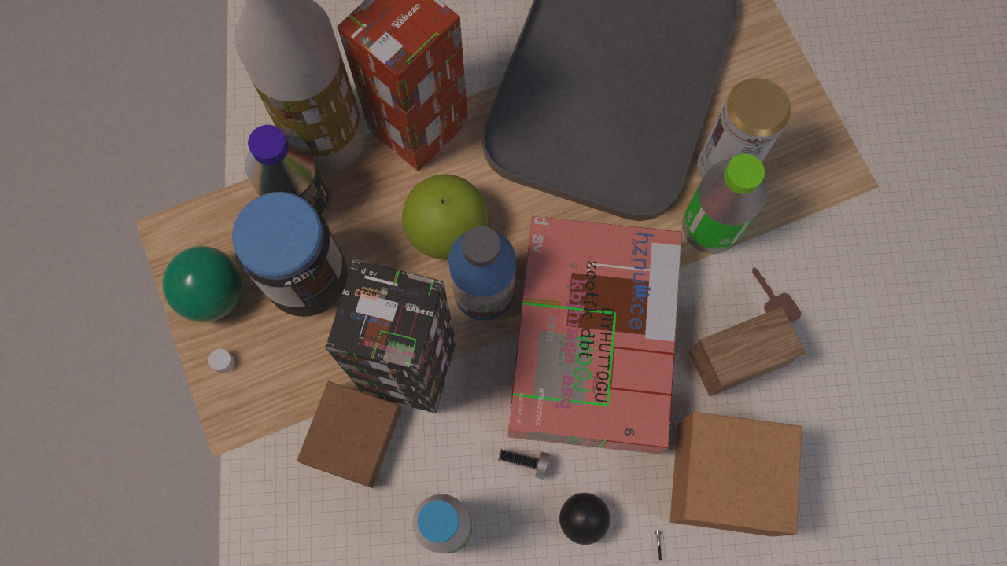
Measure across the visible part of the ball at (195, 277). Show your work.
True span: about 6.5 cm
Edges: (174, 256), (229, 311)
Apparent span = sqrt((229 - 174)^2 + (311 - 256)^2) = 78 px
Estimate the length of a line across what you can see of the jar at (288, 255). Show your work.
True span: about 7.5 cm
Edges: (256, 284), (326, 223)
Apparent span = sqrt((326 - 256)^2 + (284 - 223)^2) = 93 px
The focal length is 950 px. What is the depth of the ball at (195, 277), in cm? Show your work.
Distance = focal length * true span / apparent span = 950 * 6.5 / 78 = 79.2 cm
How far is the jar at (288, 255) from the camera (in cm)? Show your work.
Distance = focal length * true span / apparent span = 950 * 7.5 / 93 = 76.6 cm
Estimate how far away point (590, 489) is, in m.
0.83
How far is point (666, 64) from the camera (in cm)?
94.1
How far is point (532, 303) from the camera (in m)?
0.82
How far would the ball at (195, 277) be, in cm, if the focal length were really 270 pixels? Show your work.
Distance = focal length * true span / apparent span = 270 * 6.5 / 78 = 22.5 cm
